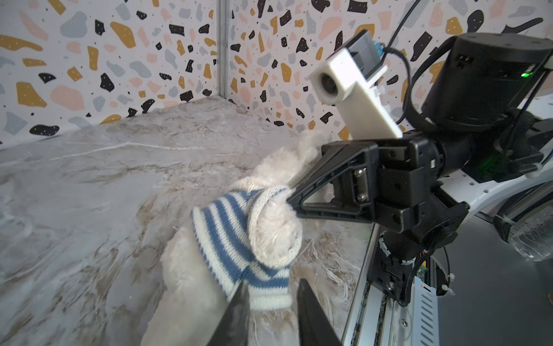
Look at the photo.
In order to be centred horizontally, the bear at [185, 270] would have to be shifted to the right.
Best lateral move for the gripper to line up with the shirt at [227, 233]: left.
